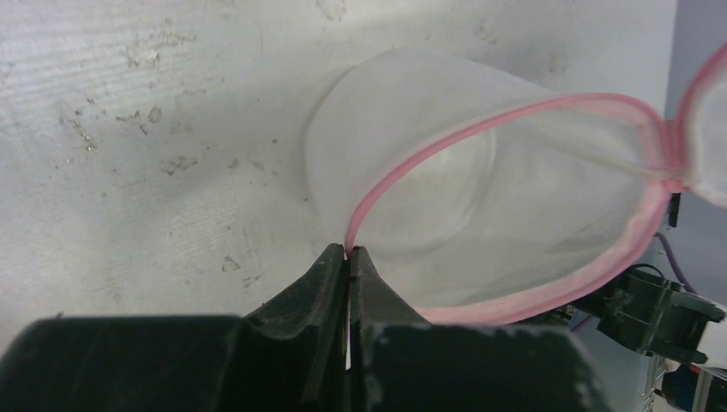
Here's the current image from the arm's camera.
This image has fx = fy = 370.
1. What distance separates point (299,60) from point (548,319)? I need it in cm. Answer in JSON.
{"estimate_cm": 46.5}
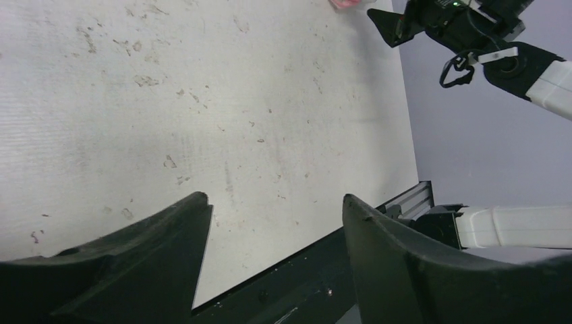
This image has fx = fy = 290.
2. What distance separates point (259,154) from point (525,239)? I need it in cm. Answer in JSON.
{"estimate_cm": 37.9}
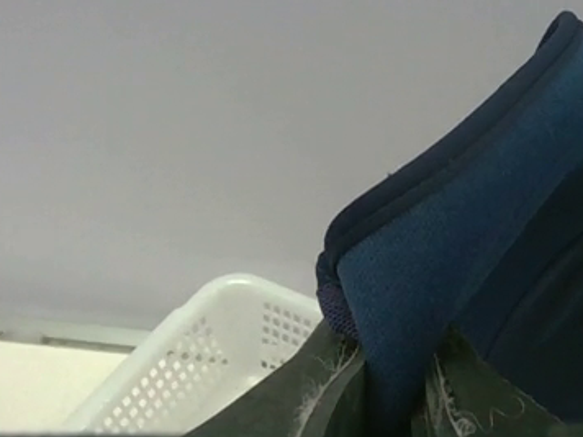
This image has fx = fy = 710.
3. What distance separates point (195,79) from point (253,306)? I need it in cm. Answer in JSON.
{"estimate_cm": 21.7}
